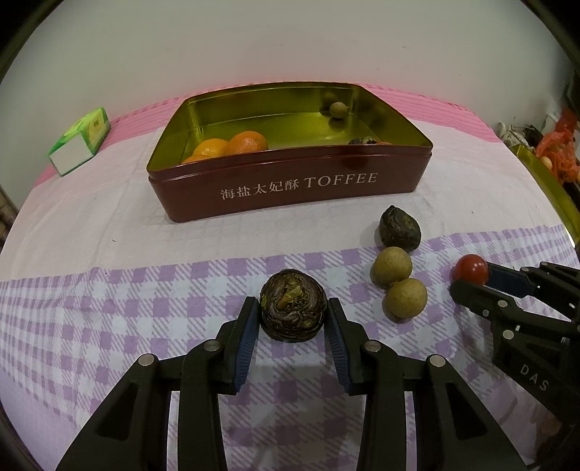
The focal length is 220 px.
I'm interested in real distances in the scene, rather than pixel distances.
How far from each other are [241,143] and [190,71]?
1.153 feet

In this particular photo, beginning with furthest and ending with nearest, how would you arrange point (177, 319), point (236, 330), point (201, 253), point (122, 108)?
point (122, 108) > point (201, 253) > point (177, 319) > point (236, 330)

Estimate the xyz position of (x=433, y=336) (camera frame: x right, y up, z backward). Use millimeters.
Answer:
(93, -60, -115)

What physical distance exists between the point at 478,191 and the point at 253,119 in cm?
31.1

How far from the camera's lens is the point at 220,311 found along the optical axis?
0.126 m

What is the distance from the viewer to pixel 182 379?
0.057 m

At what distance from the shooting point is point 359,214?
6.69 inches

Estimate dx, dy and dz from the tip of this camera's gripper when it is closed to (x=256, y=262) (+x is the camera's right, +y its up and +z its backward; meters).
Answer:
(-0.023, 0.024, -0.014)

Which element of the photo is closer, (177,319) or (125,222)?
(177,319)

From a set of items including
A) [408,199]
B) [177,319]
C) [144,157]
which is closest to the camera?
[177,319]

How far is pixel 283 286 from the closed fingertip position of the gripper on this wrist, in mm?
24

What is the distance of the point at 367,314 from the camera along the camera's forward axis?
12.6 centimetres

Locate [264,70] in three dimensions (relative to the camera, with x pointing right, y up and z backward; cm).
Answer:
(-5.3, 35.2, -34.6)

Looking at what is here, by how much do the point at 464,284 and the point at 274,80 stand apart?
18.46 inches

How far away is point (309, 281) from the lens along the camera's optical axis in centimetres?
11.6

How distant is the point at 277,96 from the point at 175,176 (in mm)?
200

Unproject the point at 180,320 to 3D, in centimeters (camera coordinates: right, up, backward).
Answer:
(-6.8, -4.7, -12.1)

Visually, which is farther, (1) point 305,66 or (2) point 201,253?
(1) point 305,66

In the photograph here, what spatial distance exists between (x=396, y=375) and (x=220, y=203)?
152 mm

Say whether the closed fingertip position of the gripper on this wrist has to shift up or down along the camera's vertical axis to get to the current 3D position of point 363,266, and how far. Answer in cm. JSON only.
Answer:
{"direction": "up", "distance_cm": 2.0}

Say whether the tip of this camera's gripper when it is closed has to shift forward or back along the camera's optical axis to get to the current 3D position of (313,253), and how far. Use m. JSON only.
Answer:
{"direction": "forward", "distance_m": 0.019}

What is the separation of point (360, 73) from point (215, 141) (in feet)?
1.316

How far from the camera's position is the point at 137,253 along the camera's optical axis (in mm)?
146

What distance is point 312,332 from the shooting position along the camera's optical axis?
10.9 cm

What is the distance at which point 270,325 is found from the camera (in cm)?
10.9

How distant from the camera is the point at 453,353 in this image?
0.107 metres
